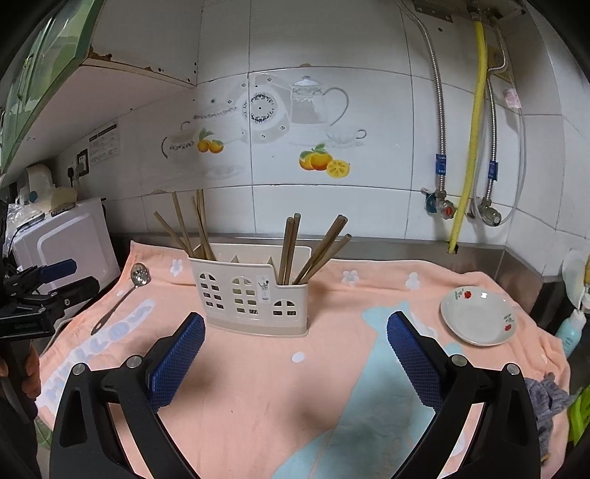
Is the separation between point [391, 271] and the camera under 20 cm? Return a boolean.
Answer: false
